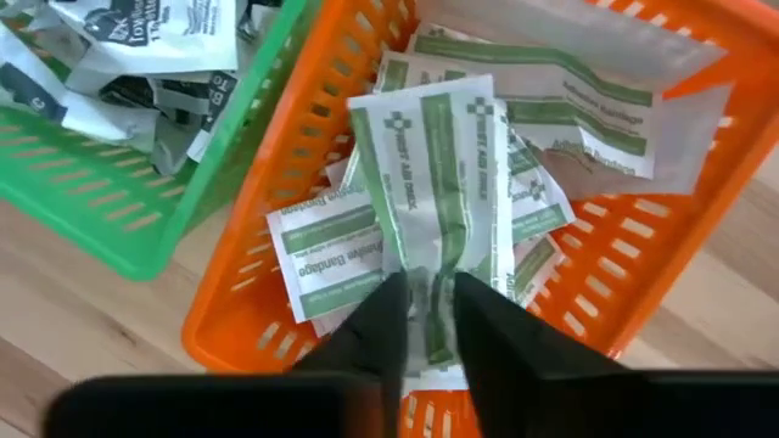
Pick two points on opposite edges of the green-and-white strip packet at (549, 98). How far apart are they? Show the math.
Actual size ≈ 8.5 cm
Opposite edges: (414, 37), (655, 147)
Size in the image = √((655 − 414)² + (147 − 37)²) = 265 px
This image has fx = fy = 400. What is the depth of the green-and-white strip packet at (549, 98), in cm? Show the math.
Distance from the camera = focal length × actual size ÷ size in the image = 400 × 8.5 ÷ 265 = 12.8 cm
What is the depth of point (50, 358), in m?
0.19
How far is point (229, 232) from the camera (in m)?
0.11
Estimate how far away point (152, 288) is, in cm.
18.0
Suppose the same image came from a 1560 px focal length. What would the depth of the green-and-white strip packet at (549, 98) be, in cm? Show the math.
Distance from the camera = focal length × actual size ÷ size in the image = 1560 × 8.5 ÷ 265 = 50.0 cm
